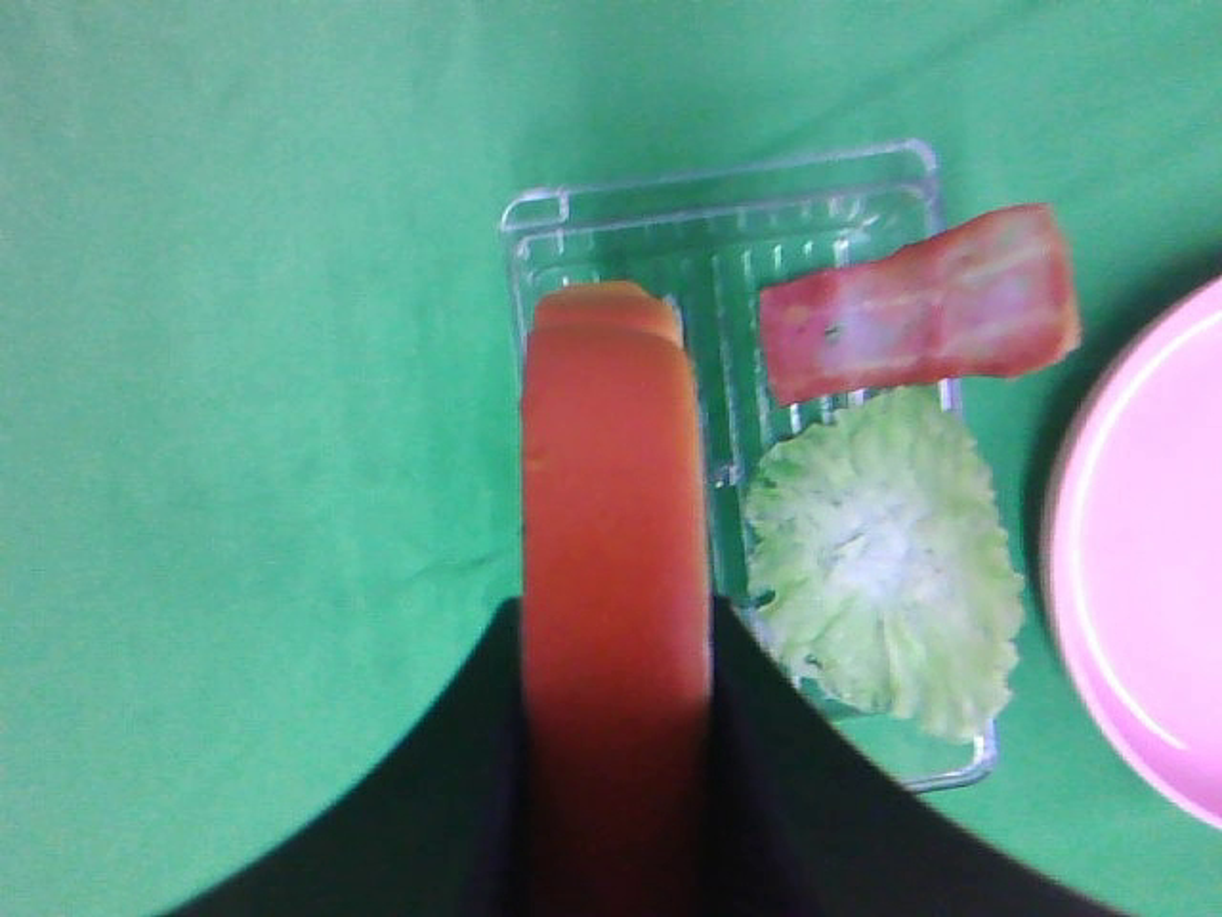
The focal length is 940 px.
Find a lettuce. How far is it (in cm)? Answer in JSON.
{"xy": [884, 581], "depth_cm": 33.1}
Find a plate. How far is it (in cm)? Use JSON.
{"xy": [1135, 507], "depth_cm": 33.3}
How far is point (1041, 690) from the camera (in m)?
0.34
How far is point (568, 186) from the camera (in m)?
0.33
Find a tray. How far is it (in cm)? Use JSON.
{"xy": [701, 239], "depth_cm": 32.8}
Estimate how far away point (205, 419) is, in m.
0.33
